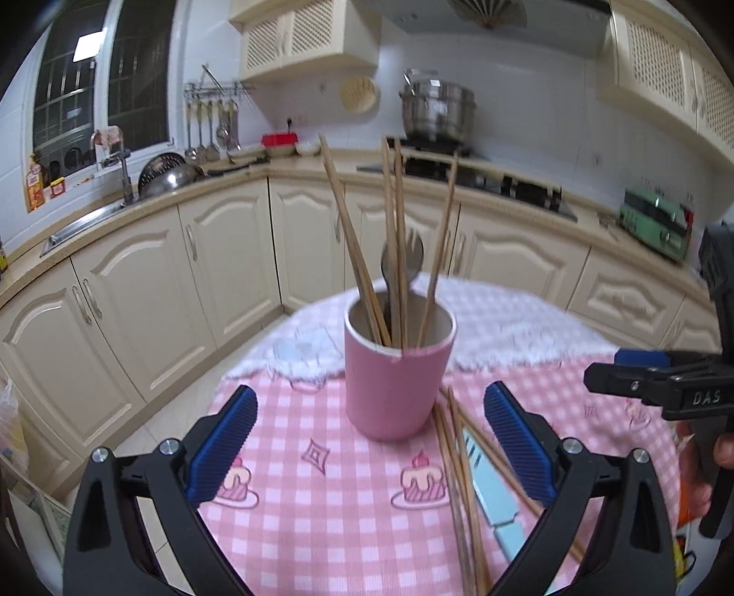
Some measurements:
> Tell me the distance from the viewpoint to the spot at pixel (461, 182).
Close to 82.5 cm.
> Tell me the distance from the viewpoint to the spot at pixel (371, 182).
Close to 87.8 cm.
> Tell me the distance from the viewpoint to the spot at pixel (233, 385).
Close to 26.6 cm.
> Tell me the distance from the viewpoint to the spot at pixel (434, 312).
Close to 22.2 cm.
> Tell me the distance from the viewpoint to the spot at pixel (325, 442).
Close to 22.2 cm.
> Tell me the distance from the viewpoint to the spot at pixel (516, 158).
Close to 105.0 cm.
